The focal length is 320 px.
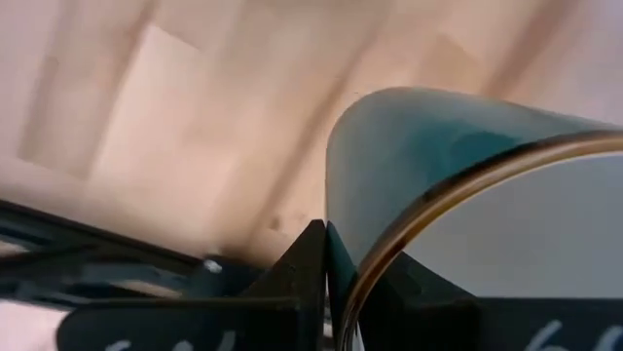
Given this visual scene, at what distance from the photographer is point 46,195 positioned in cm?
23.4

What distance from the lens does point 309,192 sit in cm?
28.5

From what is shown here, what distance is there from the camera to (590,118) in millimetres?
321

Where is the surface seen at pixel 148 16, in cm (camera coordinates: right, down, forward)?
(-10.3, -10.3, 20.0)

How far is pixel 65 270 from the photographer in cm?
22.9

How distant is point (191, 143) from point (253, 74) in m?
0.07

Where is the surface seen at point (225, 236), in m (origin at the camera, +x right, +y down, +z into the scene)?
(-0.076, 0.053, 0.285)

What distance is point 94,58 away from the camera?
20.3cm

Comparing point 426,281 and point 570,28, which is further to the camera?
point 570,28

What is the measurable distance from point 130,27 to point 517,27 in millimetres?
296

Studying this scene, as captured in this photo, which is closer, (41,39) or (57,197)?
(41,39)

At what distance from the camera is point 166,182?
0.822ft

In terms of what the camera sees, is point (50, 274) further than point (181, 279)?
No

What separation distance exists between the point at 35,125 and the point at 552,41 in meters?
0.41

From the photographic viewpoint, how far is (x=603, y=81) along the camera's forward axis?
0.30 metres

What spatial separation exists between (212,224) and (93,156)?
0.341 feet

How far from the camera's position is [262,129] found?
250 mm

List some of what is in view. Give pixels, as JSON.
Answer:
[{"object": "eighth mug", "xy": [438, 166]}]
